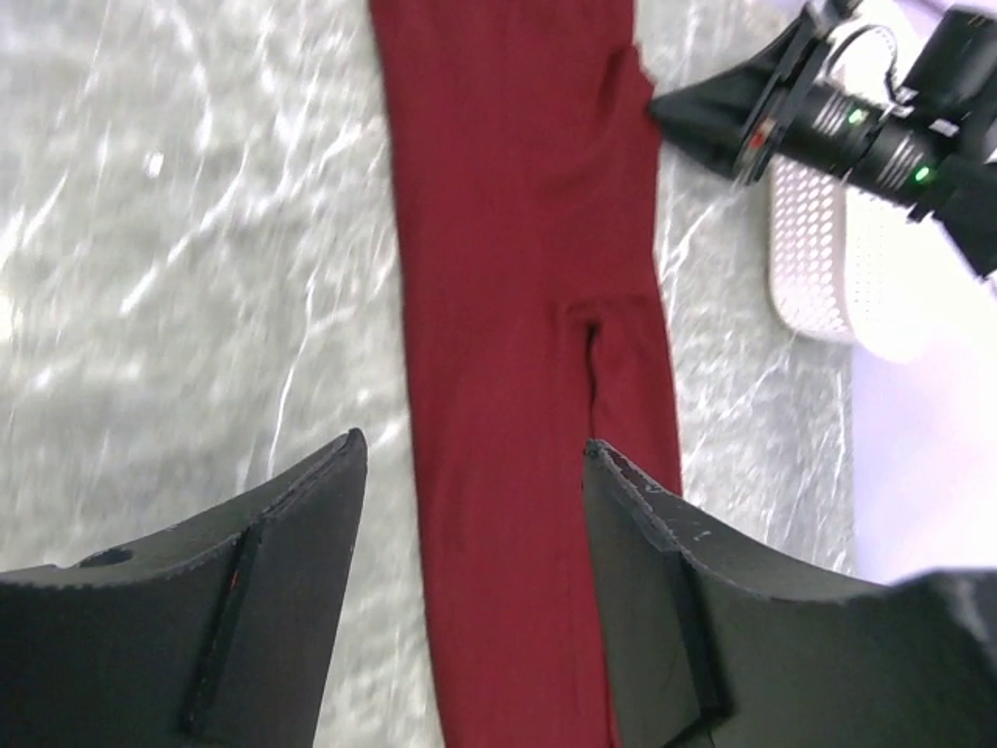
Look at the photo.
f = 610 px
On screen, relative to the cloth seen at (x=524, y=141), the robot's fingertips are lower.
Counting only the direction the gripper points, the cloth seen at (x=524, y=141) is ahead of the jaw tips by 290 mm.
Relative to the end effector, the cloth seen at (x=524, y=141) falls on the right.
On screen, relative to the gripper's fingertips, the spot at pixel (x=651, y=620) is lower.
